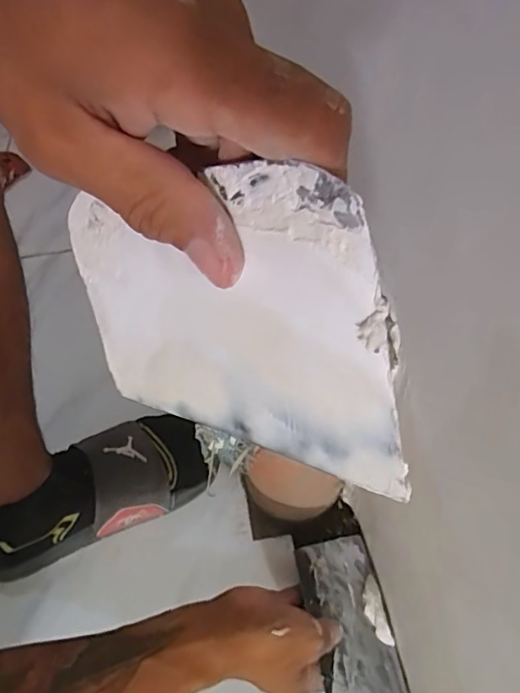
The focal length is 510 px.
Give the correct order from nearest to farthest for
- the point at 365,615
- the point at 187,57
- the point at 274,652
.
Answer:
the point at 187,57 → the point at 274,652 → the point at 365,615

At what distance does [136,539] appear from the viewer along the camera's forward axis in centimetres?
56.1

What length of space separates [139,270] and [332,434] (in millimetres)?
92

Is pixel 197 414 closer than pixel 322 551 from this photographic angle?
Yes

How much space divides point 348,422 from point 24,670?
0.932ft

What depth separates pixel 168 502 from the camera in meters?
0.56

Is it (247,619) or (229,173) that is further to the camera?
(247,619)

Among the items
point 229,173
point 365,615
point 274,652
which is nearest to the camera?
point 229,173

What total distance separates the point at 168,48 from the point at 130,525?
528mm

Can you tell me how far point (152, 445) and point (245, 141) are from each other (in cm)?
48.2

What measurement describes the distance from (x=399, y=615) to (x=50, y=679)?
0.30 metres

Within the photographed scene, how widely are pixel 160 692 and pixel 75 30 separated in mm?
379

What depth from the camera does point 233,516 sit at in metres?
0.57

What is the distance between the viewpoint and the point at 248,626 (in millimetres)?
393

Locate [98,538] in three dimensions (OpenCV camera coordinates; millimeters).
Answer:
(-171, 201, 555)

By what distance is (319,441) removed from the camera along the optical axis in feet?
0.52

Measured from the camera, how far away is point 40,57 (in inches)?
4.65

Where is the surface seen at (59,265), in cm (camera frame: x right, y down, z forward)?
(-32.5, -13.2, 81.2)

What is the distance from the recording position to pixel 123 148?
0.438 ft

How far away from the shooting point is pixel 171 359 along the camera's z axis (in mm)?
200

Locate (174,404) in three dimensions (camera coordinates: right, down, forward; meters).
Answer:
(-0.035, 0.023, 0.209)

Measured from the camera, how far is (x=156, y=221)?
139 mm

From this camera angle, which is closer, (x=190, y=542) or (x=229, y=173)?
(x=229, y=173)
